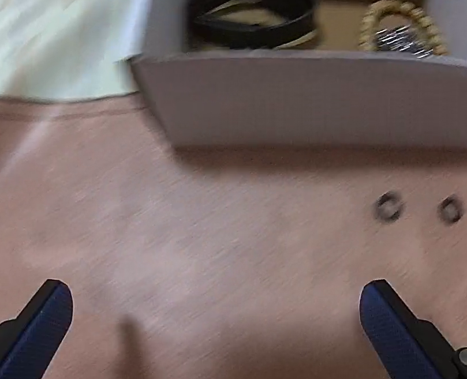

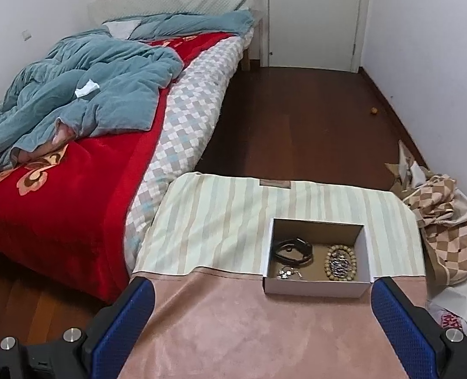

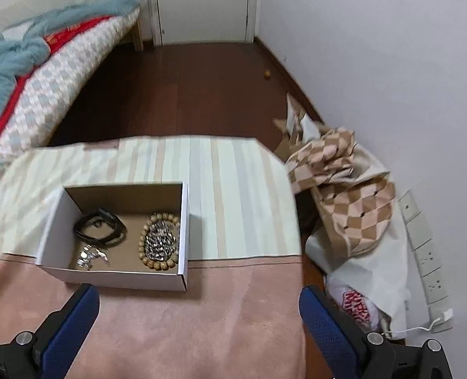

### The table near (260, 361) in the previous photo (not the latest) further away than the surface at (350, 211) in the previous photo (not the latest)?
No

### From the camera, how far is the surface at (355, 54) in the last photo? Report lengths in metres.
0.796 m

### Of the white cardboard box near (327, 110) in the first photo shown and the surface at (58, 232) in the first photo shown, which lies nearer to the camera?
The white cardboard box near (327, 110) in the first photo shown

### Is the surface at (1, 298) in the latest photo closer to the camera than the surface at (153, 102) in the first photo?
No

